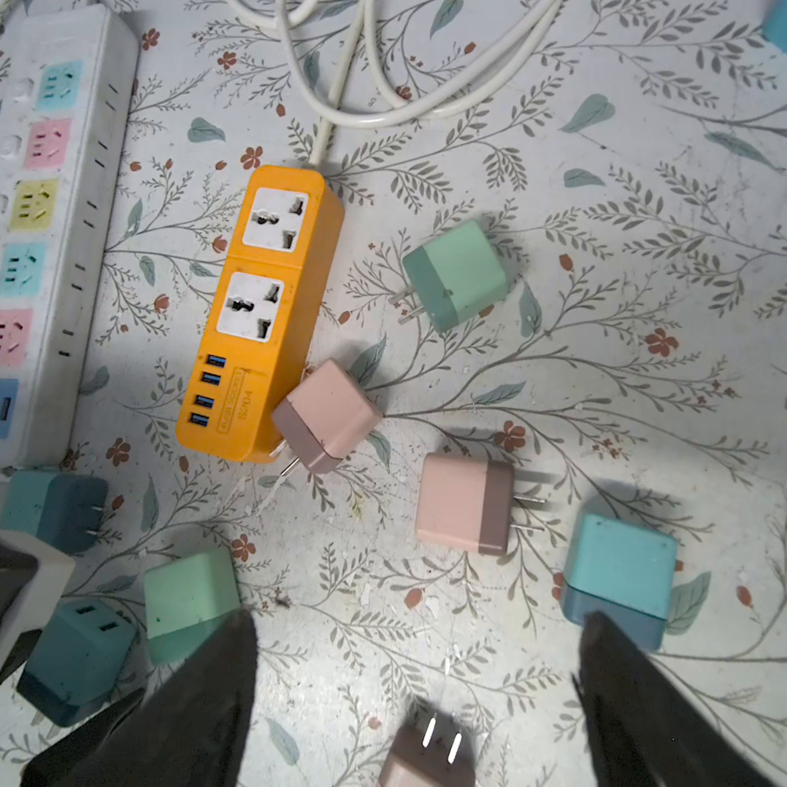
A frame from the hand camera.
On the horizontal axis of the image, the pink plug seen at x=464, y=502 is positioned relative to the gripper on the right.
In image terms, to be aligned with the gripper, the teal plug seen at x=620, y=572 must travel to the left.
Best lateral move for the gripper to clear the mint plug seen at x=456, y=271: left.
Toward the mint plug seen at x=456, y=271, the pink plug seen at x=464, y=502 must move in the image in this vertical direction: up.
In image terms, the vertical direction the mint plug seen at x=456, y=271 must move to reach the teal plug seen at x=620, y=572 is down.
